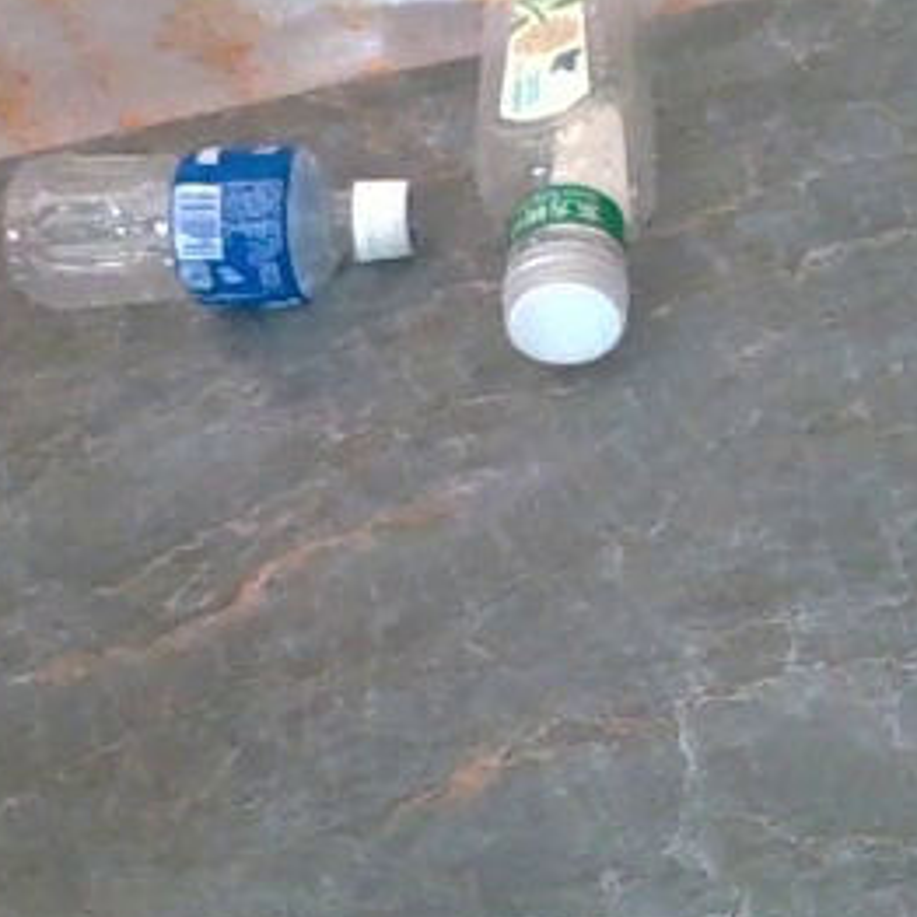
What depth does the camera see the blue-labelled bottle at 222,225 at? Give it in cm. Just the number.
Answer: 51.7
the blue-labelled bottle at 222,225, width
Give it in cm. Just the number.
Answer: 5.9
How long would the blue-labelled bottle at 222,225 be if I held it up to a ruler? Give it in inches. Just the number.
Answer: 6.3
